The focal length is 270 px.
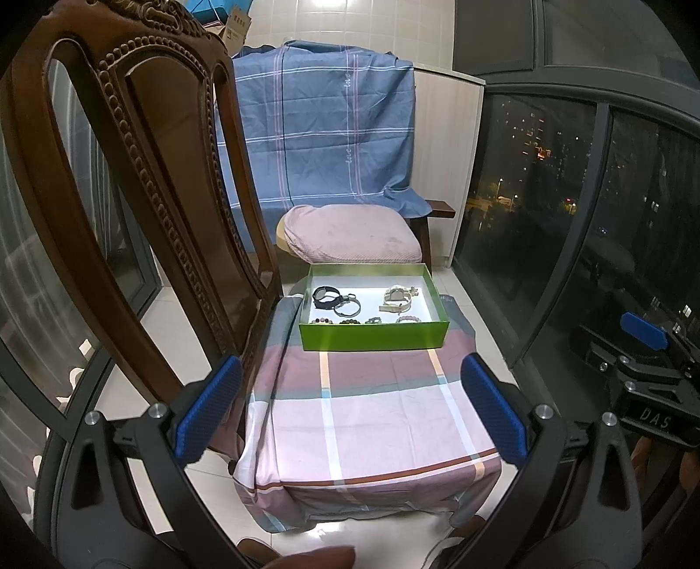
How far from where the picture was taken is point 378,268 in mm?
638

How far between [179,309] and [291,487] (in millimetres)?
1160

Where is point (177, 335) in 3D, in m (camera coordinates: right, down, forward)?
(-0.778, 0.261, 1.013)

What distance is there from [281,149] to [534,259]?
1152 mm

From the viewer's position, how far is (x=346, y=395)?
417mm

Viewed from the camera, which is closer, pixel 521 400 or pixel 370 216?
pixel 521 400

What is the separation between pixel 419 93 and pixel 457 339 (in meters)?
1.104

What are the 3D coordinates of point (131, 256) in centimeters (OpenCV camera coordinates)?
(-106.1, -10.1, 98.0)

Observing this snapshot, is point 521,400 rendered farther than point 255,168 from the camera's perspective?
No

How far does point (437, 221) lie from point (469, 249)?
24.1 centimetres

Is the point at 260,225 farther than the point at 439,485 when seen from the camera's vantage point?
Yes

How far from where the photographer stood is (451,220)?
140.1cm

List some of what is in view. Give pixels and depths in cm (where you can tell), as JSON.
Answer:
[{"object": "carved wooden chair", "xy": [145, 197], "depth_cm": 18.9}, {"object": "green box", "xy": [372, 335], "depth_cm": 47.4}, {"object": "dark bangle", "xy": [348, 310]}, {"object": "black watch", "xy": [326, 294], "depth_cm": 60.4}, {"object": "blue sheet", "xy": [324, 131], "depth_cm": 106.1}, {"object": "pink plaid cloth", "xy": [372, 416], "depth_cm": 38.4}]

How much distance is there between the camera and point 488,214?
1.188m

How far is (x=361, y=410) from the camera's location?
393 mm

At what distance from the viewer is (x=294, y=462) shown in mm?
314

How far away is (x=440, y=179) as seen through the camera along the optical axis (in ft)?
4.122

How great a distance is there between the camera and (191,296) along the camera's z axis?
0.265 meters
